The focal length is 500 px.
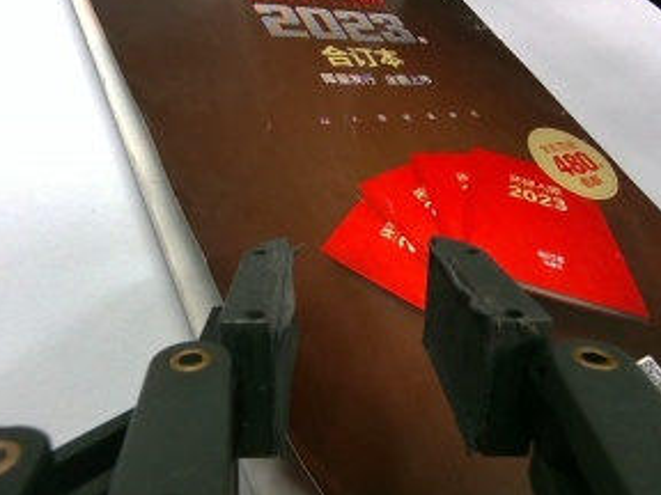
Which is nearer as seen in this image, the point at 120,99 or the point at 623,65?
the point at 120,99

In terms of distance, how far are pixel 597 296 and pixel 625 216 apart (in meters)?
0.06

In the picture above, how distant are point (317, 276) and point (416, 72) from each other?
0.423ft

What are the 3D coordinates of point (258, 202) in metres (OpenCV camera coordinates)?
(-0.021, -0.013, 0.146)

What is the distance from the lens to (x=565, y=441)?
62 millimetres

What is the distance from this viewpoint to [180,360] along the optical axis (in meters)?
0.07

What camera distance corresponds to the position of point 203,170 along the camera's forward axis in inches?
5.71

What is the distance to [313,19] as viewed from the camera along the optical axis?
0.22 metres

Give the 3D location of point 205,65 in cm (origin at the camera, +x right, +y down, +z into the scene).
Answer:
(-4.4, -6.4, 17.4)

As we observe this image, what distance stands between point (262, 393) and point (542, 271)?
0.426 ft

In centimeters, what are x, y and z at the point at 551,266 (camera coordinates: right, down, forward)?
(7.7, 0.7, 17.4)

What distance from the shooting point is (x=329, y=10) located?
0.754 ft

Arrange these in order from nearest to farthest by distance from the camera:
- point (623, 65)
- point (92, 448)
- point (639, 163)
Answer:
point (92, 448) → point (639, 163) → point (623, 65)

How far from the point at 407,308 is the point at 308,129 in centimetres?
7.3

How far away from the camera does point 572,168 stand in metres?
0.22

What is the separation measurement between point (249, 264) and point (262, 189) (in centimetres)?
6.4

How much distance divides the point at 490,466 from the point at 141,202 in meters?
0.11

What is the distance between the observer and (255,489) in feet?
0.33

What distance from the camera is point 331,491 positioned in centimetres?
10.5

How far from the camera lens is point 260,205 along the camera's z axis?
145 mm

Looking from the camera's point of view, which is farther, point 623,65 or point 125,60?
point 623,65

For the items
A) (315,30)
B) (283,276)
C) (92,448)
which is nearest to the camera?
(92,448)

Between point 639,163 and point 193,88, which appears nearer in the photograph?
point 193,88
